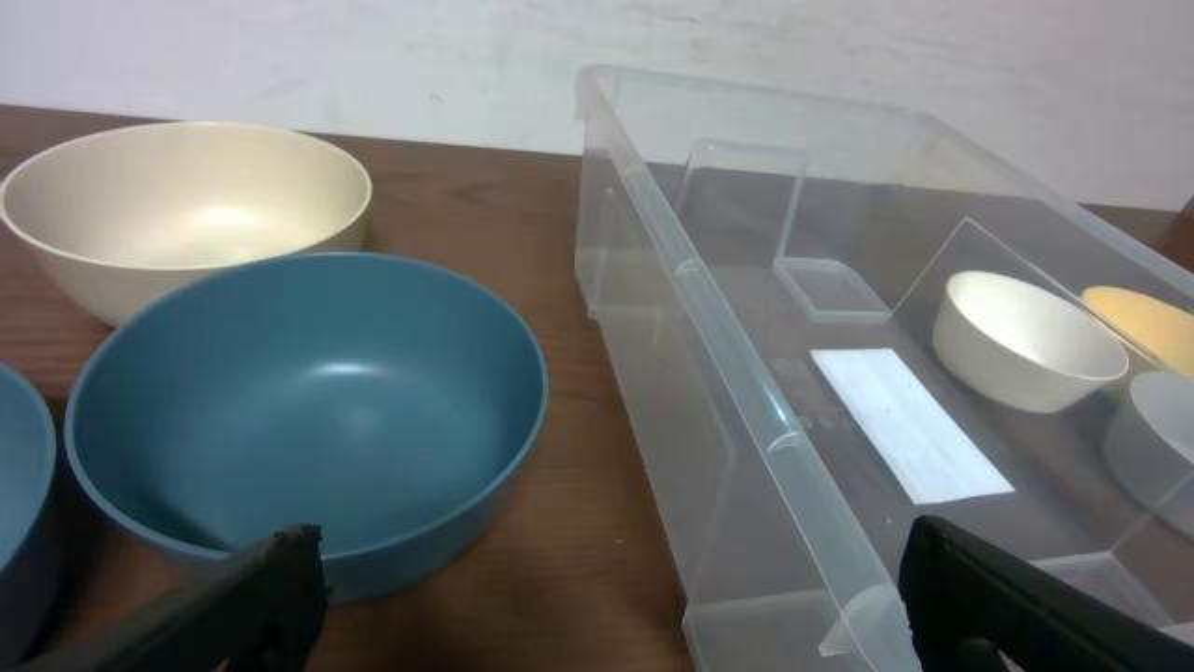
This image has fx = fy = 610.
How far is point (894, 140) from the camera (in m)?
0.439
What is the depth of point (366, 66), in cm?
52.2
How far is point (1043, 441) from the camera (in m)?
0.365
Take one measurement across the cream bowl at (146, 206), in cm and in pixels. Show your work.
Actual size: about 16.3 cm
Edge pixels: (32, 251), (347, 153)
Size in the image = sqrt((347 - 32)^2 + (251 - 153)^2) = 330 px
